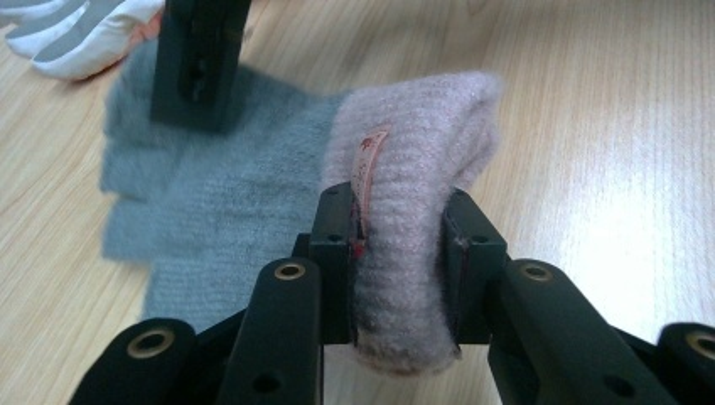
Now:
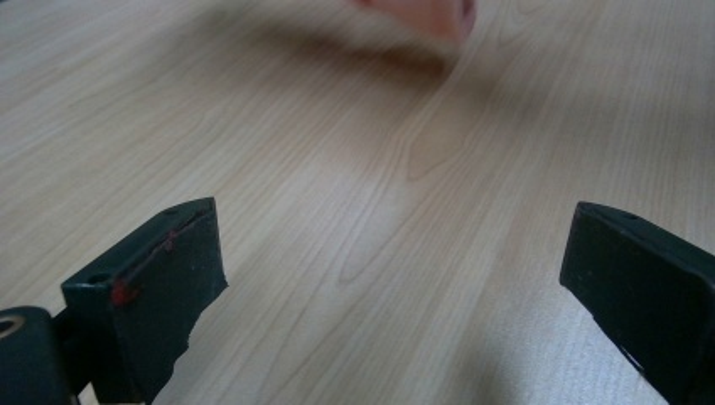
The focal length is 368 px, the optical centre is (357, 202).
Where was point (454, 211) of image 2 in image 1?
hidden
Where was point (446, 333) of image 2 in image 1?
out of view
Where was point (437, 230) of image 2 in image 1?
hidden
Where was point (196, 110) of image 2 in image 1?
hidden
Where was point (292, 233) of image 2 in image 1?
hidden
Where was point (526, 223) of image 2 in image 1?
hidden
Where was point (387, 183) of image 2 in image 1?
hidden
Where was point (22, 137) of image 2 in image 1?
out of view
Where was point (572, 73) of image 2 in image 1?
[569, 33]
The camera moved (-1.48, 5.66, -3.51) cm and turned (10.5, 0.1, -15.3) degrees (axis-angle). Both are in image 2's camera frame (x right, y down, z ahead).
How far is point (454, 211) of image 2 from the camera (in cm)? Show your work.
Same point in image 1: hidden, so can't triangulate
Depth by eye ≈ 15.8 cm
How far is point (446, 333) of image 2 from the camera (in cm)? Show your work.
Same point in image 1: out of view, so can't triangulate
Depth by eye ≈ 12.7 cm
